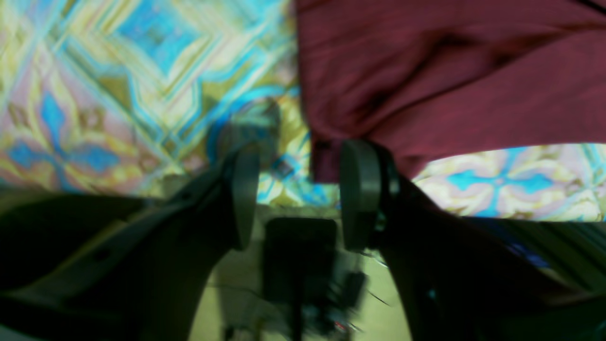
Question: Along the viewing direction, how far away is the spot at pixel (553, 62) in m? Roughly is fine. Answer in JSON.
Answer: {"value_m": 0.12}

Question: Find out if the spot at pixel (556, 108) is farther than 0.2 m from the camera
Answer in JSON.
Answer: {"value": false}

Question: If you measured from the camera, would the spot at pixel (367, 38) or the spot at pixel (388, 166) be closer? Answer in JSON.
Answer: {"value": "spot at pixel (388, 166)"}

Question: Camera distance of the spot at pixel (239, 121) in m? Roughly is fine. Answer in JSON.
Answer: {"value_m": 0.13}

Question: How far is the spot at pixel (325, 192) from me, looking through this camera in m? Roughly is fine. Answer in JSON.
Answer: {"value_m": 0.15}

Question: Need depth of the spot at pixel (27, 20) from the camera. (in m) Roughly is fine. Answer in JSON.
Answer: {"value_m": 0.12}

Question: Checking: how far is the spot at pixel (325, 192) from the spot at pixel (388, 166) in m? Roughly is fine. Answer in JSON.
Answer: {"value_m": 0.06}

